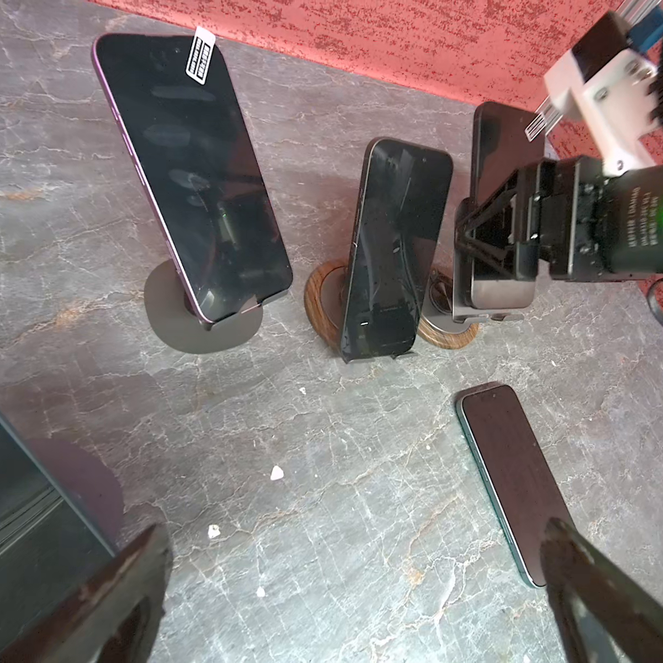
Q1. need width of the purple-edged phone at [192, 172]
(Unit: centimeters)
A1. 6.8 centimeters

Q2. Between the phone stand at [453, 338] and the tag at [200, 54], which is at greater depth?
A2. the phone stand

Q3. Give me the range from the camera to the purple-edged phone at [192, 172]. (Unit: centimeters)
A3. 21.3 centimeters

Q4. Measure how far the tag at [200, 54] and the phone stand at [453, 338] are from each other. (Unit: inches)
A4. 11.2 inches

